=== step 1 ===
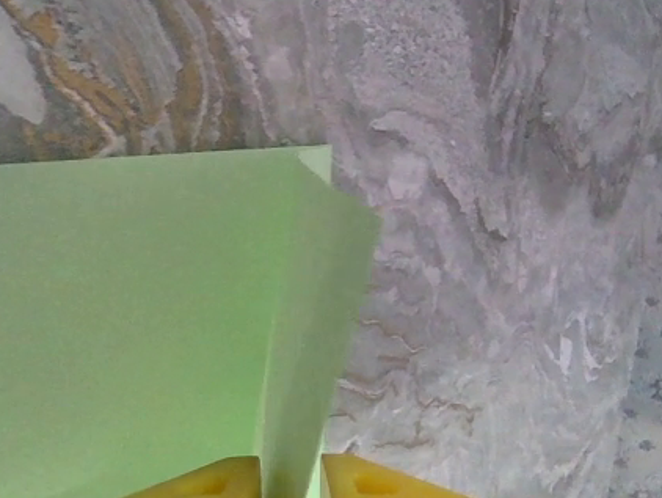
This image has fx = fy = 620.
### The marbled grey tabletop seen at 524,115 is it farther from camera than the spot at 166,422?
Yes

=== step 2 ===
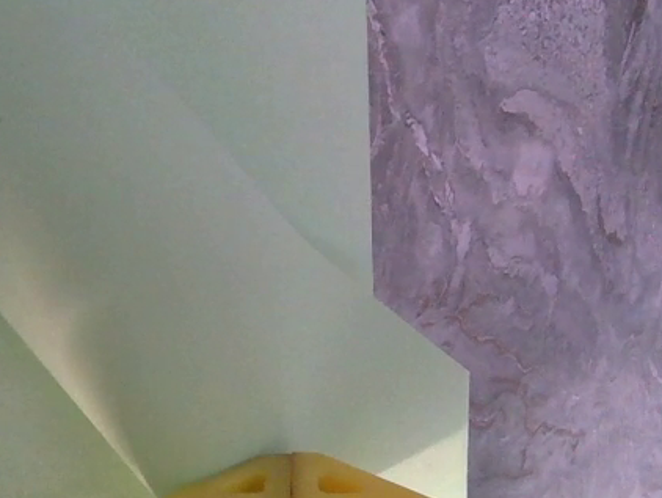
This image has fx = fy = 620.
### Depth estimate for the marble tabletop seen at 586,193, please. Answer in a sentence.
Looking through the camera, the marble tabletop seen at 586,193 is about 20.2 cm away.

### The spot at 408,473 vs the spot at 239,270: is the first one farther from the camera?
Yes

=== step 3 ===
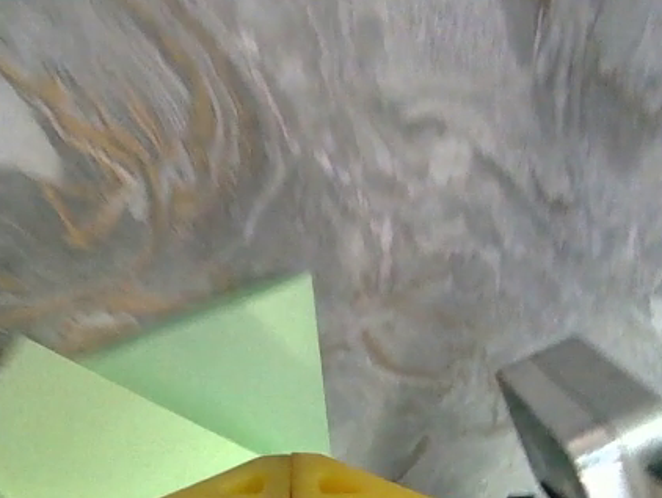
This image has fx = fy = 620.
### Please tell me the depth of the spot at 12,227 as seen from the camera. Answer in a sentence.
Seen from the camera, the spot at 12,227 lies at a depth of 9.7 cm.

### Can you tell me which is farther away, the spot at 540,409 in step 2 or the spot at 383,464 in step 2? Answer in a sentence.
Of the spot at 540,409 in step 2 and the spot at 383,464 in step 2, the one farther from the camera is the spot at 540,409 in step 2.

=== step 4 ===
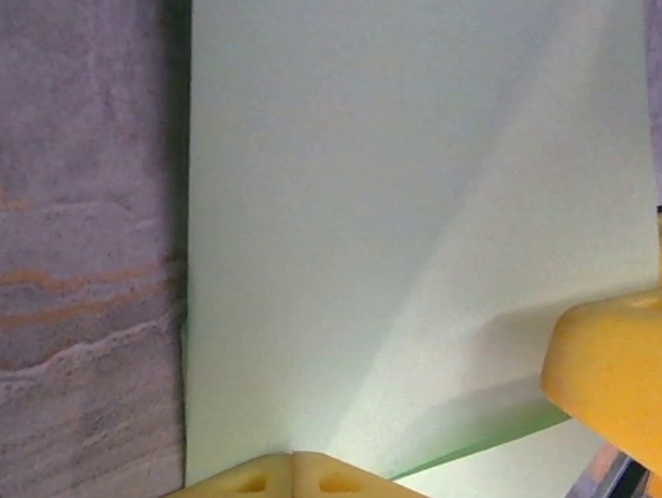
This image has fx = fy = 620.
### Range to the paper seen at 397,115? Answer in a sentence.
The z-distance from the camera to the paper seen at 397,115 is 8.6 cm.

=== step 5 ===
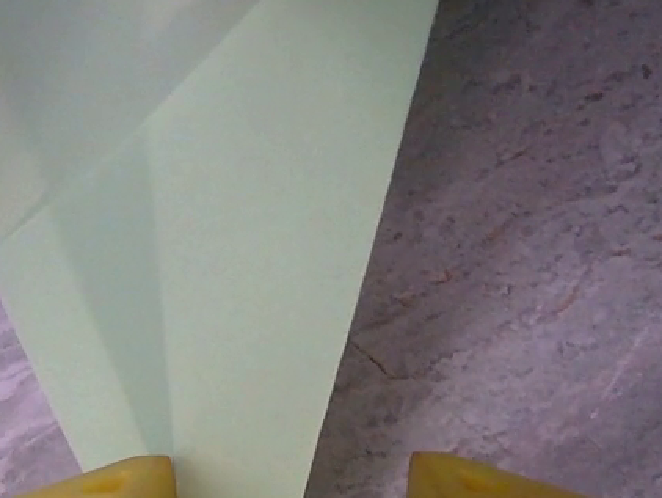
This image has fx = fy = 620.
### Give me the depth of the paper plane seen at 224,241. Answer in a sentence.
The depth of the paper plane seen at 224,241 is 9.7 cm.

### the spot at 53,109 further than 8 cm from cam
Yes

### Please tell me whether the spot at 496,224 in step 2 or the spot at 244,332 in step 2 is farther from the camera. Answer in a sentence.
Between the spot at 496,224 in step 2 and the spot at 244,332 in step 2, the more distant from the lens is the spot at 496,224 in step 2.

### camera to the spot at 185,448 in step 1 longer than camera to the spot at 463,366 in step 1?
No

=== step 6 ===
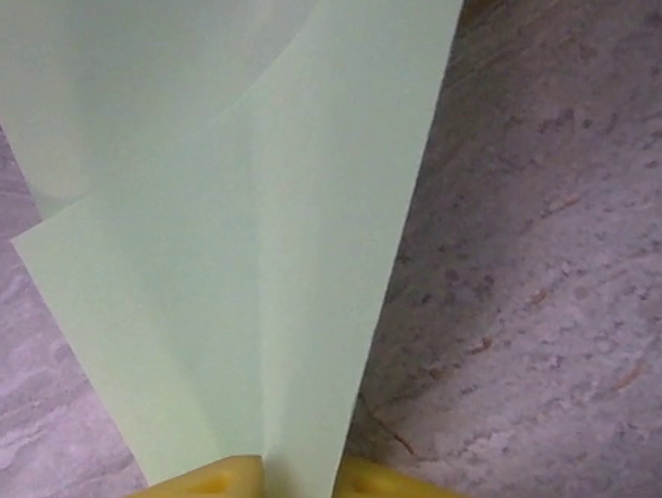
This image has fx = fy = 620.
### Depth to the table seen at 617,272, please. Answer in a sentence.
The range from the camera to the table seen at 617,272 is 9.2 cm.

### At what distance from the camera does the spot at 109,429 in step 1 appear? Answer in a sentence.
The distance from the camera to the spot at 109,429 in step 1 is 11.7 cm.

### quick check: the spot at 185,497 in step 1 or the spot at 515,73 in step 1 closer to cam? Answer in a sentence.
Of the spot at 515,73 in step 1 and the spot at 185,497 in step 1, the one nearer the lens is the spot at 185,497 in step 1.

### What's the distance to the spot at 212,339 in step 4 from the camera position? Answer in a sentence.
The depth of the spot at 212,339 in step 4 is 7.2 cm.

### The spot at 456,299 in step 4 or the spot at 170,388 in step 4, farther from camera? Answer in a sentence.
Of the spot at 456,299 in step 4 and the spot at 170,388 in step 4, the more remote from the camera is the spot at 456,299 in step 4.

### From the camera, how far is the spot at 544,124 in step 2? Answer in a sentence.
The range from the camera to the spot at 544,124 in step 2 is 16.9 cm.

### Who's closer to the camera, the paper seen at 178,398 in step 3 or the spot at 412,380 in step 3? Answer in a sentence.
For the paper seen at 178,398 in step 3 versus the spot at 412,380 in step 3, closer to the camera is the paper seen at 178,398 in step 3.

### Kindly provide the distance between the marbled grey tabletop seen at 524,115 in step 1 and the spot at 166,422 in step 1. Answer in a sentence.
A straight line from the marbled grey tabletop seen at 524,115 in step 1 to the spot at 166,422 in step 1 would be 20.5 cm long.

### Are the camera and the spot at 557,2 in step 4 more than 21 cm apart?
No

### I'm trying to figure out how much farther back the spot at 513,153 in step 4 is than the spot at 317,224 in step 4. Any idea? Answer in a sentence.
The difference in camera distance, the spot at 513,153 in step 4 minus the spot at 317,224 in step 4, is 2.9 cm.

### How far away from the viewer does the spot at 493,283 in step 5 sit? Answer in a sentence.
The spot at 493,283 in step 5 has a depth from the camera of 10.7 cm.

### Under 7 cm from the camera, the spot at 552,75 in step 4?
No

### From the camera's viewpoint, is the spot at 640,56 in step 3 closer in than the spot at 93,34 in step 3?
No

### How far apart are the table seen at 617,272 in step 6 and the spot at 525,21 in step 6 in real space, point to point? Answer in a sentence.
Measured point to point, the table seen at 617,272 in step 6 and the spot at 525,21 in step 6 are 3.9 cm apart.

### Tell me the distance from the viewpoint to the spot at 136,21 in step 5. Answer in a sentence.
Looking through the camera, the spot at 136,21 in step 5 is about 10.2 cm away.

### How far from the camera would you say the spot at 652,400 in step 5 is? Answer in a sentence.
The depth of the spot at 652,400 in step 5 is 10.8 cm.

